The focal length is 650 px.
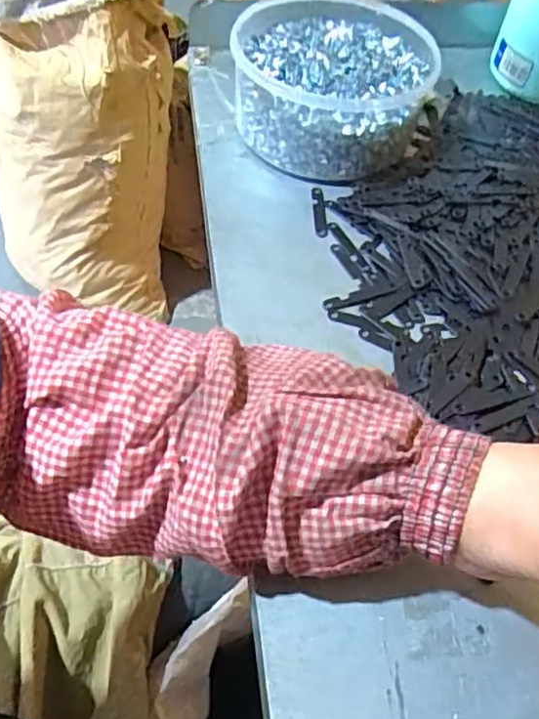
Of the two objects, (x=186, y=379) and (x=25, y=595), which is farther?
(x=25, y=595)

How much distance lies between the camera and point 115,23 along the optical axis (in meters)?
1.095

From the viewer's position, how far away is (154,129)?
1239 millimetres

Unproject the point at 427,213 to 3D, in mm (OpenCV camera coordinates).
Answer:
(112, -102, 473)

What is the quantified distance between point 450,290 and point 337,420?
20.3 cm

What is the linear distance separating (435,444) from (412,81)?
12.72 inches

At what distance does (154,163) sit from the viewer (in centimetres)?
126.6

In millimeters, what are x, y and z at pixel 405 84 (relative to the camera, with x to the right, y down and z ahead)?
(97, -193, 481)

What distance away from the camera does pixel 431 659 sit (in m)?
0.296

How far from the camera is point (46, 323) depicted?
30.1 cm

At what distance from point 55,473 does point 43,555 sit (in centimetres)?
29.4

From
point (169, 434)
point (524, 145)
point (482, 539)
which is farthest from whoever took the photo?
point (524, 145)

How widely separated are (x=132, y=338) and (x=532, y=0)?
46.7 centimetres

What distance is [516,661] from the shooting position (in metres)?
0.299

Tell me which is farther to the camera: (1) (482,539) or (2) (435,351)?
(2) (435,351)

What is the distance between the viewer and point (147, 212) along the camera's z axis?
128.3cm

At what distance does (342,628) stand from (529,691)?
9.0cm

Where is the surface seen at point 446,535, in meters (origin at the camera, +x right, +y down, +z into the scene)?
(0.072, 0.072, 0.262)

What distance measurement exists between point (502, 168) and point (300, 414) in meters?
0.353

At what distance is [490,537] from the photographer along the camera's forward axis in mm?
247

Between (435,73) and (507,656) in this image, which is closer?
(507,656)

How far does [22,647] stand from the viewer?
462 millimetres

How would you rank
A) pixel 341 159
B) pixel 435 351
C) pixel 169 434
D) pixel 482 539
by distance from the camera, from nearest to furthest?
pixel 482 539
pixel 169 434
pixel 435 351
pixel 341 159
